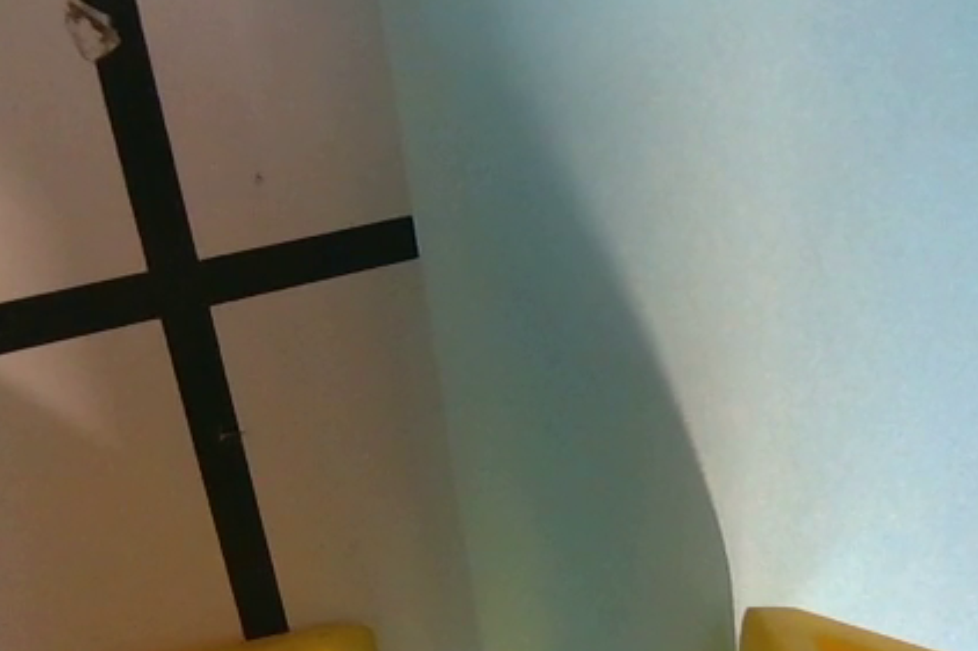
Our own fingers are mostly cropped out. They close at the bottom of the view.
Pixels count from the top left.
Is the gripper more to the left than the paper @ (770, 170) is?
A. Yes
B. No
A. Yes
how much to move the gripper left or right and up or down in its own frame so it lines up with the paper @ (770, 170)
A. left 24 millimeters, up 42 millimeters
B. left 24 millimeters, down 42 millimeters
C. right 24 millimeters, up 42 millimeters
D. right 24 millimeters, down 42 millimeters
C. right 24 millimeters, up 42 millimeters
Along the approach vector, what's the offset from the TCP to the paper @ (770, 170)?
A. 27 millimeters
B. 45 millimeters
A. 27 millimeters
